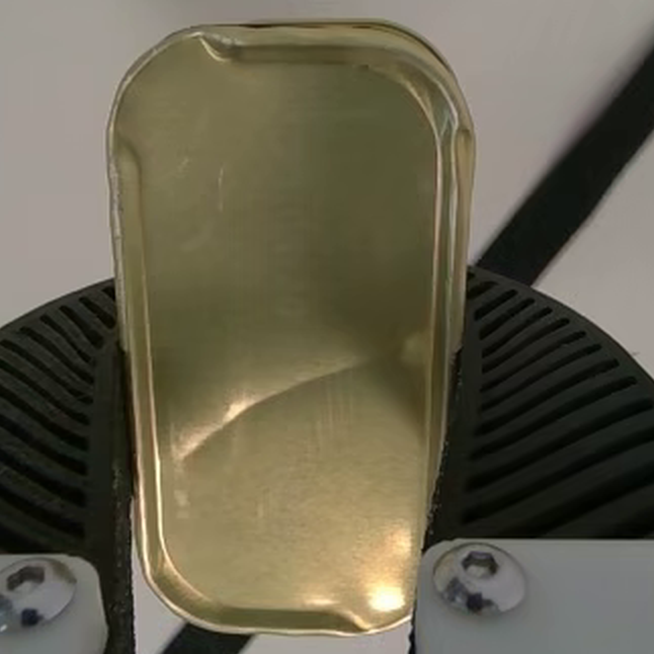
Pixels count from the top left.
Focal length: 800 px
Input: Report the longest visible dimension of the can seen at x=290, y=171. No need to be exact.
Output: roughly 8 cm
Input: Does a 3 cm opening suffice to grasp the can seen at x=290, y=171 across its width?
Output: no
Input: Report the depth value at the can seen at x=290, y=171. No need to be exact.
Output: roughly 10 cm
